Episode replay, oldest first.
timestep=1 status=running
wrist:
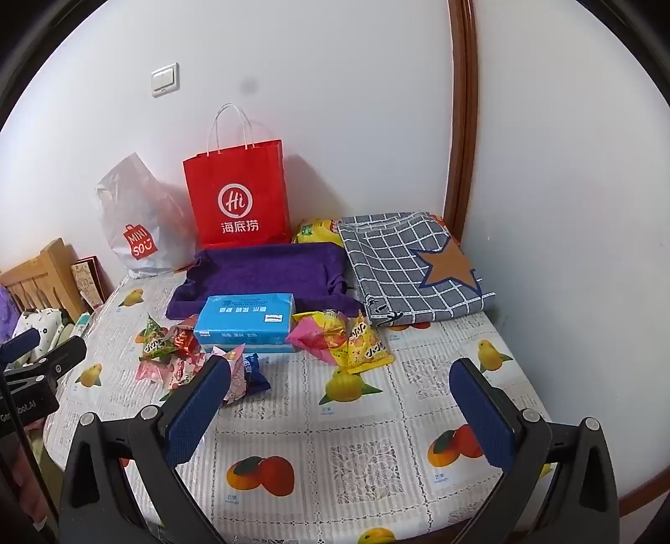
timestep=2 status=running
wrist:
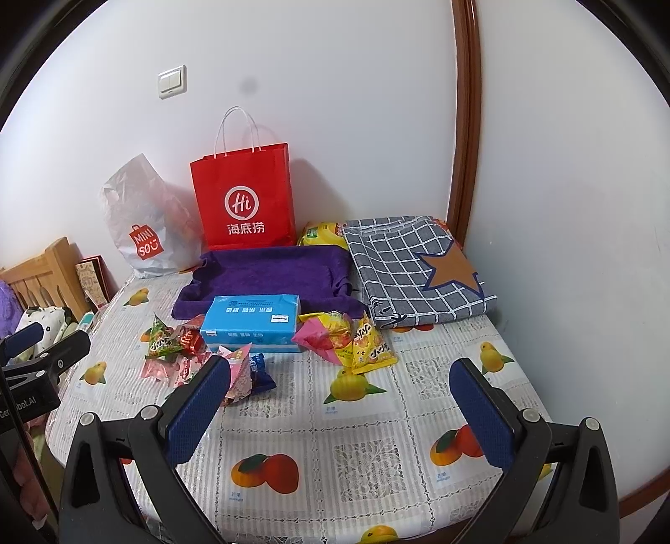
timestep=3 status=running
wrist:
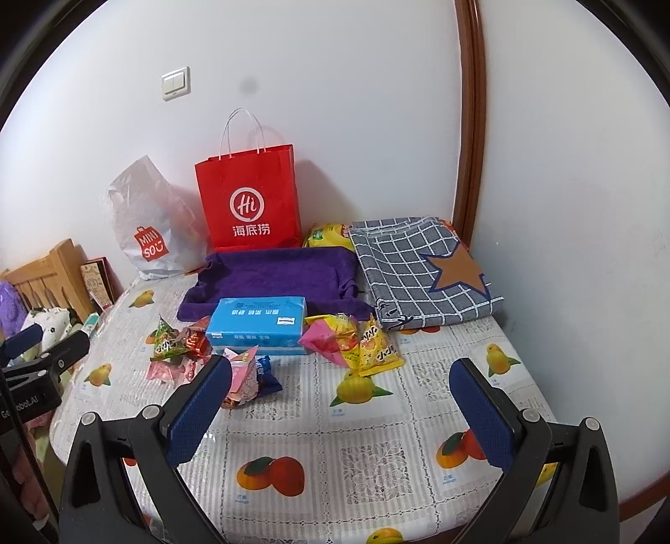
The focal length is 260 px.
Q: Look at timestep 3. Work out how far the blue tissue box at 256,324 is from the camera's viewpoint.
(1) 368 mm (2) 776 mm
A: 1
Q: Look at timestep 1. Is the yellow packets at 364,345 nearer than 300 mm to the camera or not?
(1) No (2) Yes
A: 1
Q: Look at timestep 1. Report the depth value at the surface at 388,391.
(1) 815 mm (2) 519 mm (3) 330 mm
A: 3
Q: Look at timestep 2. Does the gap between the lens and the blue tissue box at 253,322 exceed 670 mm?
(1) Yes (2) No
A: 2
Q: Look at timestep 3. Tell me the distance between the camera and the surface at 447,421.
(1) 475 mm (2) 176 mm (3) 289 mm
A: 3
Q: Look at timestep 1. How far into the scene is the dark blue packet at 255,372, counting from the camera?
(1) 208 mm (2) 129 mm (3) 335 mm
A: 3
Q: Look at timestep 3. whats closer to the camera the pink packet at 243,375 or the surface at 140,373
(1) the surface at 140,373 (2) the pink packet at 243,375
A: 2
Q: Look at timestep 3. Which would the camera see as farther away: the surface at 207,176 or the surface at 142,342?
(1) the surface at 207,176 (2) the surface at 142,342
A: 1
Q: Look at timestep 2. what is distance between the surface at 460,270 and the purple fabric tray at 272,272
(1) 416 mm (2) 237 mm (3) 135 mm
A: 1
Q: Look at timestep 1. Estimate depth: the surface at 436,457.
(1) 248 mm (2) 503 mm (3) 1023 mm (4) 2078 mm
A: 1
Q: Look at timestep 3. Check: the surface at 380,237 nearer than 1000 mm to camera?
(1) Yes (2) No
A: 1
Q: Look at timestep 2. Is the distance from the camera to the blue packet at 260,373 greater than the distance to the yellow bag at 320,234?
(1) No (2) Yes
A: 1
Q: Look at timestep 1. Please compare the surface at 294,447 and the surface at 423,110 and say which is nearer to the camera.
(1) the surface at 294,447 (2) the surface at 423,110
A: 1
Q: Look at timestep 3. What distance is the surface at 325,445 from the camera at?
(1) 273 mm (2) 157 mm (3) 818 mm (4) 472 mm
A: 1
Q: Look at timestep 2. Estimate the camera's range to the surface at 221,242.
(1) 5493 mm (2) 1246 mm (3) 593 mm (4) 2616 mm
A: 3
